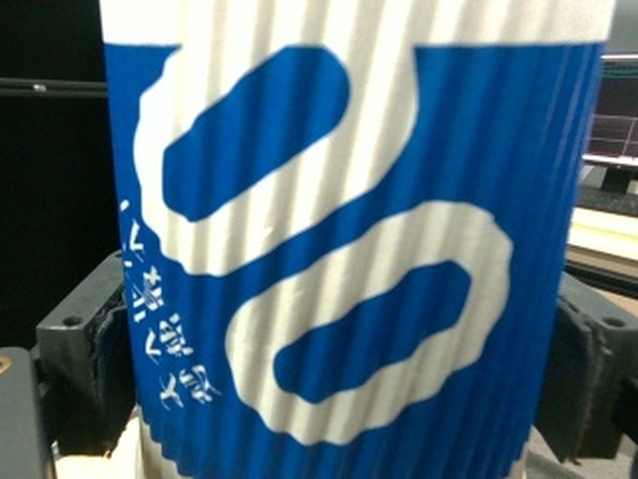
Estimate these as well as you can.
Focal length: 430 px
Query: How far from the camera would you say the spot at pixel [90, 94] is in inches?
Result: 43.1
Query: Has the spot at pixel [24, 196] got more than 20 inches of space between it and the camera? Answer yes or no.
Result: Yes.
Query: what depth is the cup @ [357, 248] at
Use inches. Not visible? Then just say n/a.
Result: 1.9
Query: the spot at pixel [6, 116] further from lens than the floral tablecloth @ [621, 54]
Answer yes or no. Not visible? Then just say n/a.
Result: n/a
